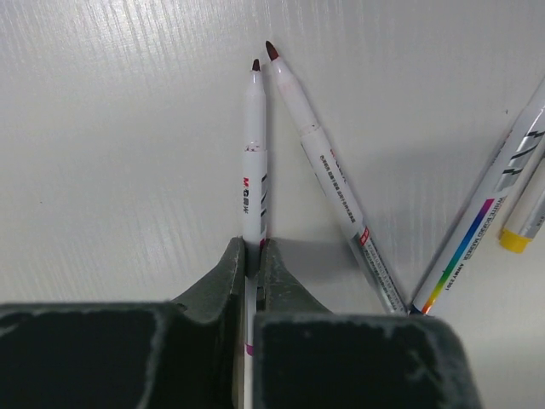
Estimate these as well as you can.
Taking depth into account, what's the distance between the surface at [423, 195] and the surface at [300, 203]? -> 5.1 centimeters
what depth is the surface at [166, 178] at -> 14.1 centimeters
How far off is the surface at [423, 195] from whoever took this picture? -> 13.6 centimeters
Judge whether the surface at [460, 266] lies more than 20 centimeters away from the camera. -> No
